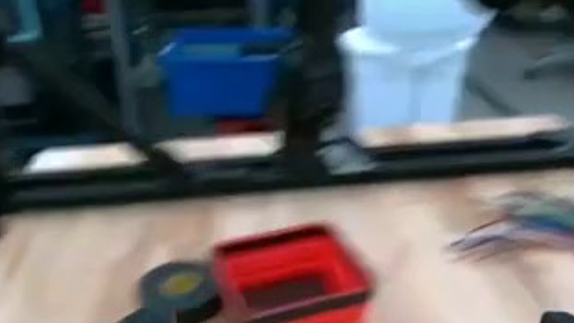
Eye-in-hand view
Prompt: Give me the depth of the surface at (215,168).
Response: Around 73.0 centimetres

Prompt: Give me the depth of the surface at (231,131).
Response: Around 215.3 centimetres

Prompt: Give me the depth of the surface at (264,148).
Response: Around 82.5 centimetres

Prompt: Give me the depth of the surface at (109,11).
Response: Around 249.7 centimetres

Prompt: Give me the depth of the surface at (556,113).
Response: Around 300.7 centimetres

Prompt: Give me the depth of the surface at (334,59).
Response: Around 64.2 centimetres

